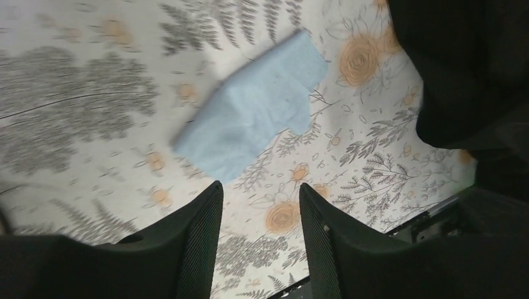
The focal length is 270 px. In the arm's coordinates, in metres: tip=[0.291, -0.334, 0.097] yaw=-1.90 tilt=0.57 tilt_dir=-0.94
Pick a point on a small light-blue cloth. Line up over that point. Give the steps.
Small light-blue cloth: pixel (253, 115)
Where the gripper would land: (226, 133)
Error right in the image ~ 0.024 m
Error up in the image ~ 0.013 m
Image right, in the arm's axes = (cos(yaw), sin(yaw)) = (cos(-1.90), sin(-1.90)) = (-0.323, -0.946)
Image up, in the arm's axes = (-sin(yaw), cos(yaw)) = (0.946, -0.323)
Move = error right * image right + error up * image up = 0.024 * (-0.323, -0.946) + 0.013 * (0.946, -0.323) = (0.005, -0.027) m
Target = tip + move = (0.291, -0.334) + (0.005, -0.027) = (0.296, -0.361) m
Length of the move = sqrt(0.005**2 + (-0.027)**2) = 0.027 m
Lined up before the move (within 0.02 m)? 0.027 >= 0.02, so no
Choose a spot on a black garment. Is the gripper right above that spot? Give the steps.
Black garment: pixel (474, 75)
Where the gripper would land: (226, 133)
Error right in the image ~ 0.239 m
Error up in the image ~ 0.042 m
Image right, in the arm's axes = (cos(yaw), sin(yaw)) = (cos(-1.90), sin(-1.90)) = (-0.323, -0.946)
Image up, in the arm's axes = (-sin(yaw), cos(yaw)) = (0.946, -0.323)
Move = error right * image right + error up * image up = 0.239 * (-0.323, -0.946) + 0.042 * (0.946, -0.323) = (-0.037, -0.240) m
Target = tip + move = (0.291, -0.334) + (-0.037, -0.240) = (0.254, -0.574) m
Length of the move = sqrt((-0.037)**2 + (-0.240)**2) = 0.243 m
Lined up (within 0.02 m)? 0.243 >= 0.02, so no
